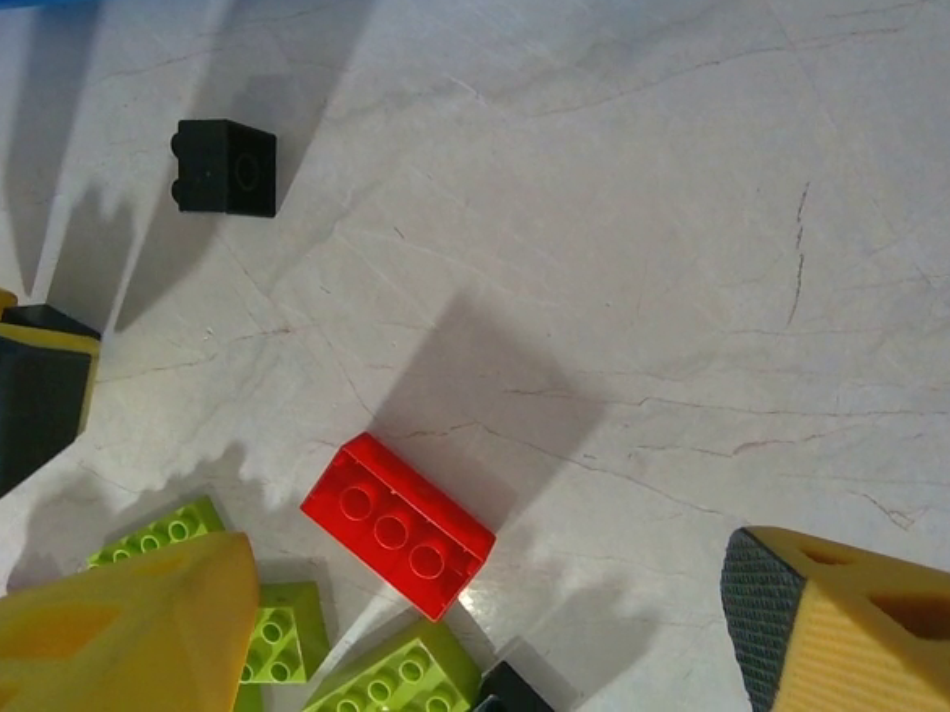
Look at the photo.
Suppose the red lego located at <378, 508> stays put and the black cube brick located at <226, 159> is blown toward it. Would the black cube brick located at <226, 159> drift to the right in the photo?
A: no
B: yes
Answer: B
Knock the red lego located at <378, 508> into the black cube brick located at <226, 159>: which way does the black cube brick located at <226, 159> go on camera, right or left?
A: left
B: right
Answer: A
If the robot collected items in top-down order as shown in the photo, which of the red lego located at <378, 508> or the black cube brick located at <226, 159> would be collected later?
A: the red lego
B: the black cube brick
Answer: A
